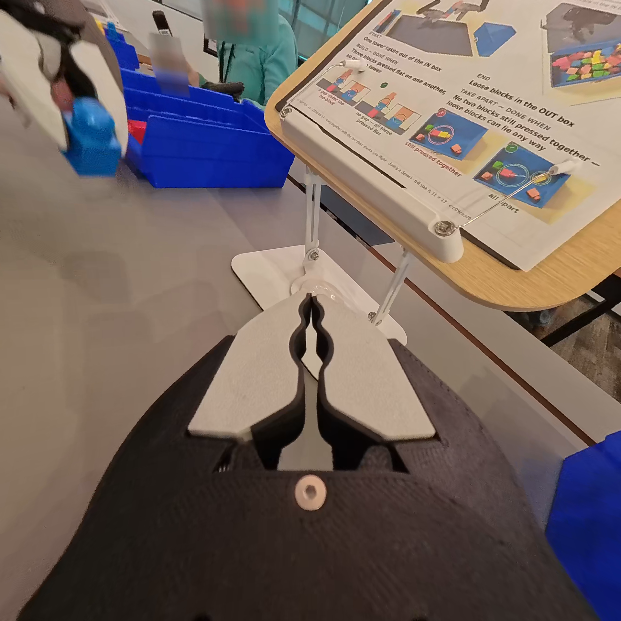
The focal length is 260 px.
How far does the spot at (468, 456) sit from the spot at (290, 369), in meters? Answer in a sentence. The direct distance between the spot at (290, 369) and the spot at (468, 456) works out to 0.051 m.
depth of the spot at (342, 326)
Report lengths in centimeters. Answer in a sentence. The camera sees the spot at (342, 326) at a depth of 10.2 cm.
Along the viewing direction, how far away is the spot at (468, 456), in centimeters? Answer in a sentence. Along the camera's viewing axis, the spot at (468, 456) is 6.1 cm out.
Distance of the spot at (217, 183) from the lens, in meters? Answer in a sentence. In camera coordinates, the spot at (217, 183) has a depth of 0.472 m.
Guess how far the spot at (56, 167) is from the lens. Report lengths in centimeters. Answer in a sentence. Relative to the camera, the spot at (56, 167) sits at a depth of 36.6 cm.
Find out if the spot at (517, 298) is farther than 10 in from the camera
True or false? false
